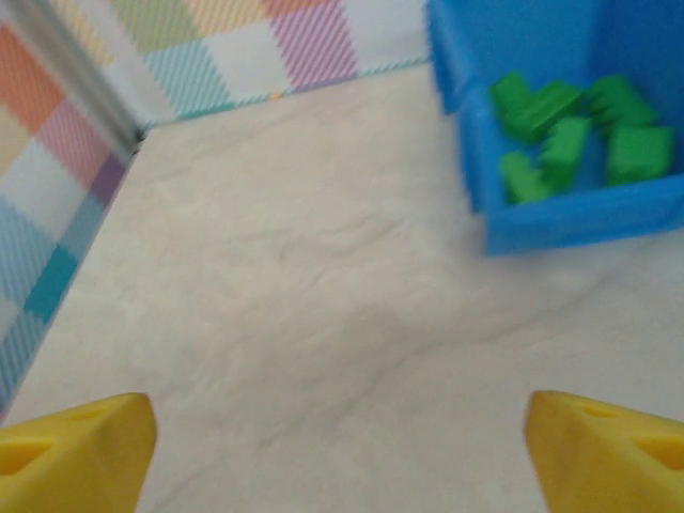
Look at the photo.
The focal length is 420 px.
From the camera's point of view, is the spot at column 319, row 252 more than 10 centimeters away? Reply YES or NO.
YES

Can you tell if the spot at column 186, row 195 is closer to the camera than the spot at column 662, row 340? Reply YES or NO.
NO

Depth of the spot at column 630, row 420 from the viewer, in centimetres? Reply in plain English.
The distance from the camera to the spot at column 630, row 420 comes out to 7.4 centimeters.

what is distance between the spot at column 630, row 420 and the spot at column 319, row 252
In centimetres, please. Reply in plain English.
Measured in 3D, the distance from the spot at column 630, row 420 to the spot at column 319, row 252 is 28.7 centimeters.

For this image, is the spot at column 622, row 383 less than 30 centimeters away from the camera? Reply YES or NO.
YES

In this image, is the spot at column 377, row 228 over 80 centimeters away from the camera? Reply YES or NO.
NO

